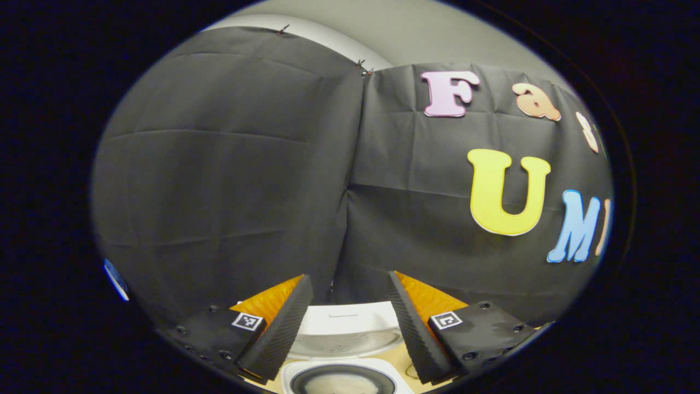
1. i need the depth for pixel <285, 306>
Use centimeters. Number only.
8.8
2. Give me the range from the camera to pixel <243, 143>. Use centimeters. Number only.
51.2
3. Please report the distance between the lens and pixel <364, 183>. Use centimeters. Number only.
78.4
4. How far does the camera sit from pixel <356, 196>, in centimeters? Number only.
80.6
5. Kindly provide the distance between pixel <356, 196> and pixel <225, 104>. Use centimeters. Number only.
72.3
6. Ranking pixel <461, 157> and pixel <263, 308> by distance from the camera, which comes out farther?
pixel <461, 157>
